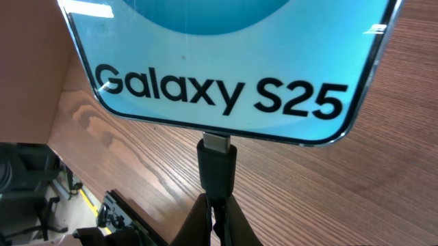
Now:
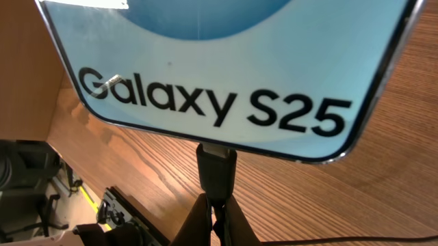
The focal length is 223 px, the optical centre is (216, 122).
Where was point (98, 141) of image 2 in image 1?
[98, 144]
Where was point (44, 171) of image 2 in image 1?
[44, 174]
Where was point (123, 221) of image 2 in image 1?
[123, 225]
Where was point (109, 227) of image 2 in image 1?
[109, 231]
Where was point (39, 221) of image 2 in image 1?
[38, 224]
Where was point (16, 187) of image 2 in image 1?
[16, 190]
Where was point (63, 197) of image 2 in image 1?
[63, 199]
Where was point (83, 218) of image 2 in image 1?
[83, 221]
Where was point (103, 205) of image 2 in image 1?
[103, 208]
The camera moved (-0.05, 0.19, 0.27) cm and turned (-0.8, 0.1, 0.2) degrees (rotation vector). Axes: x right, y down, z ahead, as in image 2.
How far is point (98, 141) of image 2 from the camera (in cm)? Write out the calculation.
In image 1: (98, 144)
Lens distortion: small
Corrected for the turn = (98, 144) rotated by (0.8, -0.1, -0.2) degrees = (98, 141)
Parallax in x = 98 - 98 = 0 px, too small to triangulate
Estimated depth ≈ 61.3 cm
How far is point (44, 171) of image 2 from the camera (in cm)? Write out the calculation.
In image 1: (44, 174)
Lens distortion: small
Corrected for the turn = (44, 174) rotated by (0.8, -0.1, -0.2) degrees = (44, 171)
Parallax in x = 44 - 44 = 0 px, too small to triangulate
Estimated depth ≈ 223.4 cm
